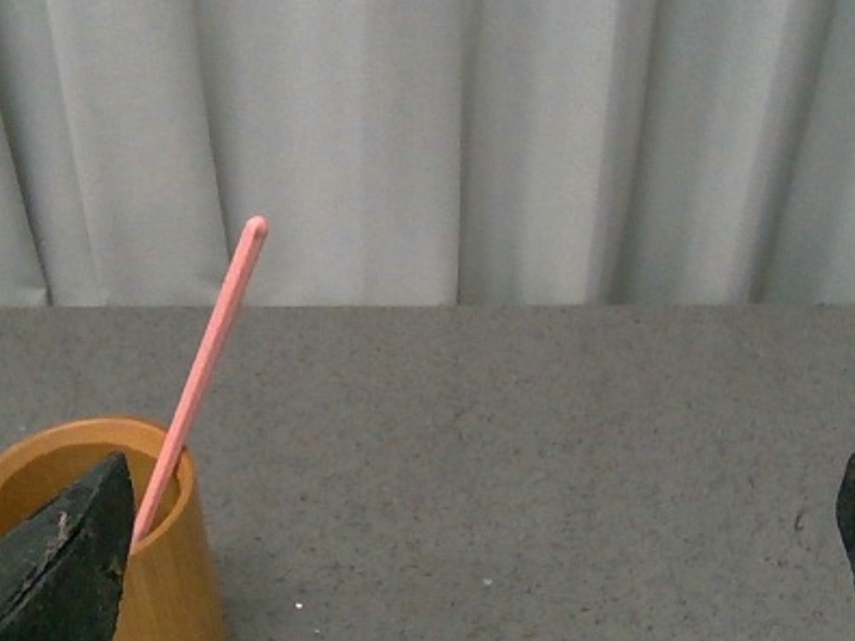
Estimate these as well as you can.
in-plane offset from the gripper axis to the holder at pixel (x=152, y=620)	Left 9.6 centimetres, then down 18.6 centimetres.
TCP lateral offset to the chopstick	Left 7.7 centimetres.
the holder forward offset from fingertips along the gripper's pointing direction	12.6 centimetres.
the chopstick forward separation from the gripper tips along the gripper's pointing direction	17.8 centimetres.
